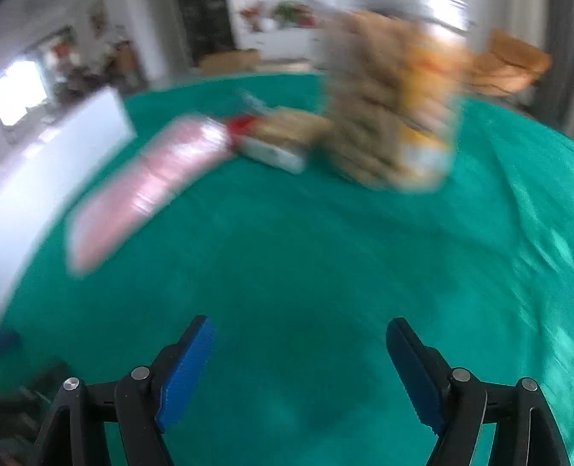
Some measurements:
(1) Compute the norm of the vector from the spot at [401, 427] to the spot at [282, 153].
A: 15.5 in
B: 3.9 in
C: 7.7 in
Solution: C
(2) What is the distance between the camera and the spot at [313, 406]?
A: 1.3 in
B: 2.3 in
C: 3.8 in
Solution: C
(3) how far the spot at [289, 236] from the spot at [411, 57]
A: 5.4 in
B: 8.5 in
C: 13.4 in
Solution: A
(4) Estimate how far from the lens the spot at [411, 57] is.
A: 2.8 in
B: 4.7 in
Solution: B
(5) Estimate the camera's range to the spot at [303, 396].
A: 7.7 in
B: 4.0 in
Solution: B
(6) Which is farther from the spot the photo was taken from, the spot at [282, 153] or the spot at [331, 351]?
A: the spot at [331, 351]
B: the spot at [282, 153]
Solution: B
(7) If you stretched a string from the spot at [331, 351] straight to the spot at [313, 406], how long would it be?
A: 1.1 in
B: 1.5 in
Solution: A
